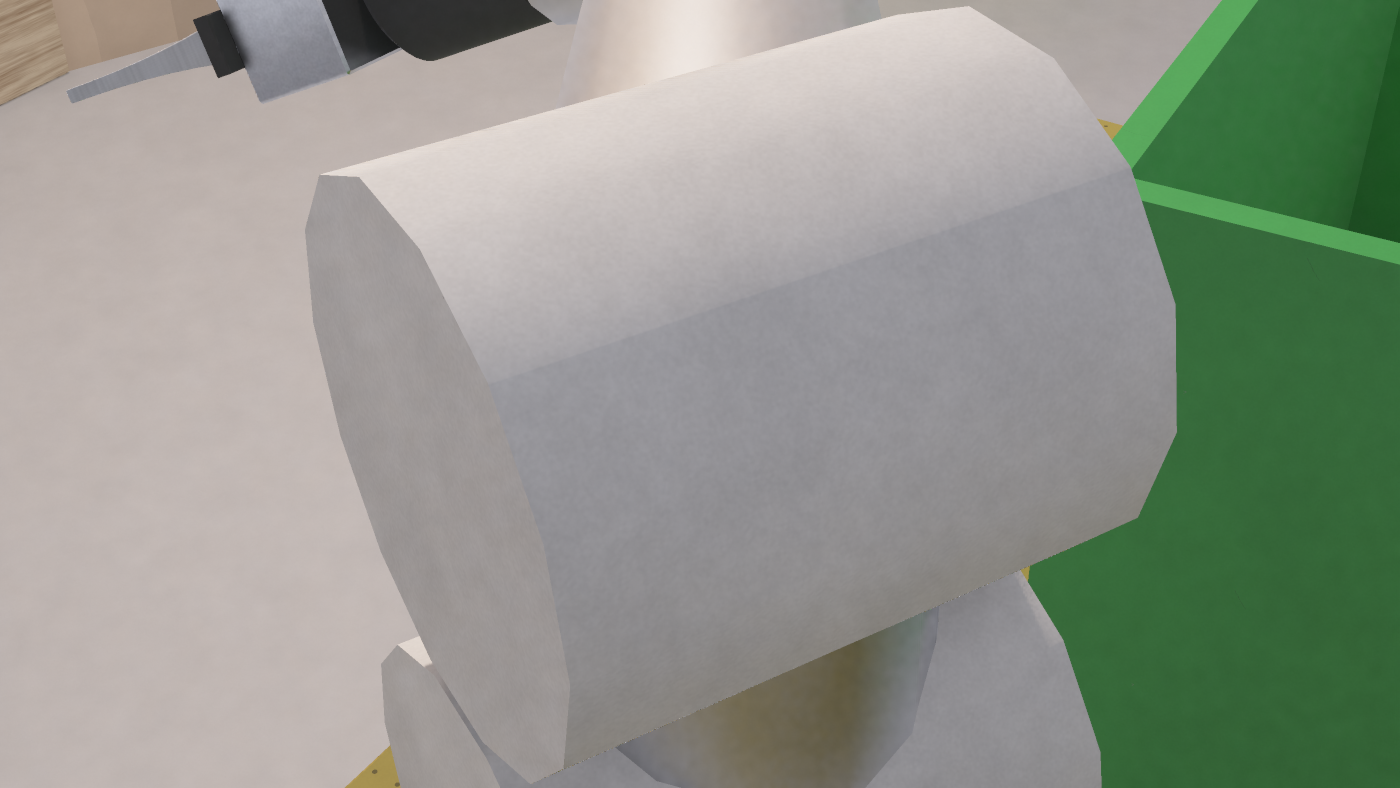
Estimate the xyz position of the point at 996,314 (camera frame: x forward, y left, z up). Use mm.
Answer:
(231, -38, 10)

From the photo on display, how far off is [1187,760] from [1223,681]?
31 mm

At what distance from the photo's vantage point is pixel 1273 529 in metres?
0.410

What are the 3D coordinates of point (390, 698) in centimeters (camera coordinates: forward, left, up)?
(31.6, 5.4, -5.4)

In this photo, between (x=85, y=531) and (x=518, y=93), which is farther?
(x=518, y=93)

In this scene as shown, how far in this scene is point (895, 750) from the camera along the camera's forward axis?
0.921ft

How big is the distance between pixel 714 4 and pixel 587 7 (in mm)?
58

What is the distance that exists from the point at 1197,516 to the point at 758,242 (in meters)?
0.229

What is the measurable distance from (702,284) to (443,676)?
88 millimetres

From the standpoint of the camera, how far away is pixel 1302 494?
401 millimetres

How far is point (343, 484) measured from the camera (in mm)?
1875

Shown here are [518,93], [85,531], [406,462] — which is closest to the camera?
[406,462]

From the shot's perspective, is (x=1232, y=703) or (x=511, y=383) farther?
(x=1232, y=703)

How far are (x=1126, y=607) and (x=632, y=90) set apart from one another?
0.241m

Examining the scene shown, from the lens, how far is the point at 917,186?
232 millimetres

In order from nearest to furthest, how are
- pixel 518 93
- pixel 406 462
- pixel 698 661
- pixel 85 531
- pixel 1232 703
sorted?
1. pixel 698 661
2. pixel 406 462
3. pixel 1232 703
4. pixel 85 531
5. pixel 518 93

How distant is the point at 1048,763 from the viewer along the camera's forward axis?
29.1 cm

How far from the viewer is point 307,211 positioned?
2323 mm

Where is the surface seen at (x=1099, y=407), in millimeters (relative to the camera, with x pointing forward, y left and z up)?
(242, -54, -2)

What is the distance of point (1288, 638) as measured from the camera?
0.425 m

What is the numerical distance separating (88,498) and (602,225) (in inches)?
69.47

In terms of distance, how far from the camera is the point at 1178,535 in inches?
16.72
